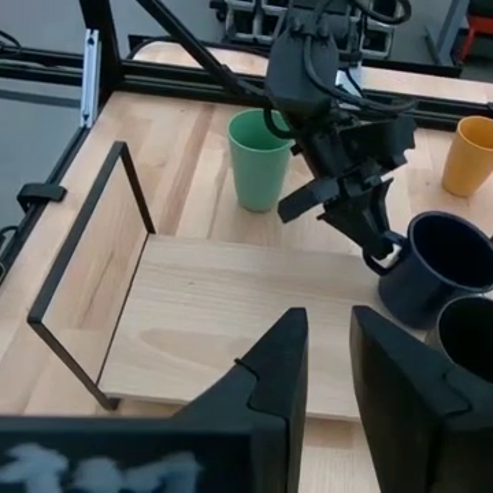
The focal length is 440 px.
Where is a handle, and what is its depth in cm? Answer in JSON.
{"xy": [399, 240], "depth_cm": 44.8}
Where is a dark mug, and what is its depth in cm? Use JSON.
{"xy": [453, 254], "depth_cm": 47.4}
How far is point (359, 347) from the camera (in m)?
0.094
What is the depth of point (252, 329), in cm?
46.4
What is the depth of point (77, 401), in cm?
44.5
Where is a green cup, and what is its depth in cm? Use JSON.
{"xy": [264, 177], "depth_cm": 56.7}
